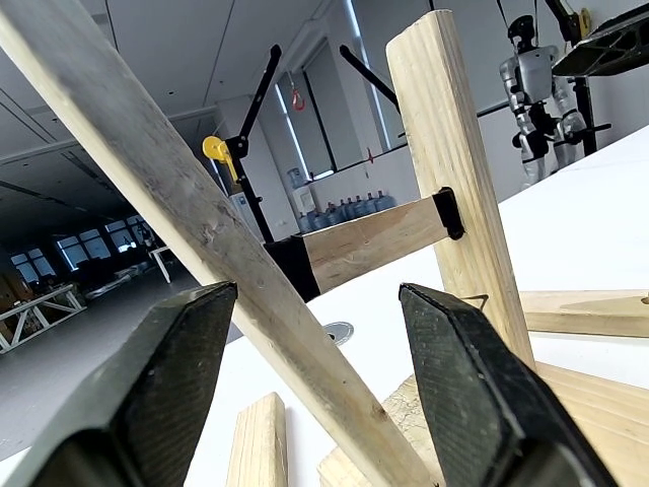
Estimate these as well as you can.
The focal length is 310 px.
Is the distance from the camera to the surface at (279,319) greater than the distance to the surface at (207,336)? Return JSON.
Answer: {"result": true}
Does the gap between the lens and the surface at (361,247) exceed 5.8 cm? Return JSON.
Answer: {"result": true}
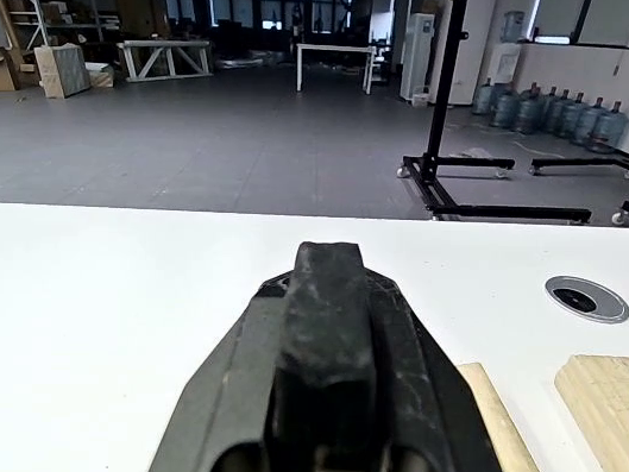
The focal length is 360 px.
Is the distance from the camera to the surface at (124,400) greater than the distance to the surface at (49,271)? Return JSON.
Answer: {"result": false}
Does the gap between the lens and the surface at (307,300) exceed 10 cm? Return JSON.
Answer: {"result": false}
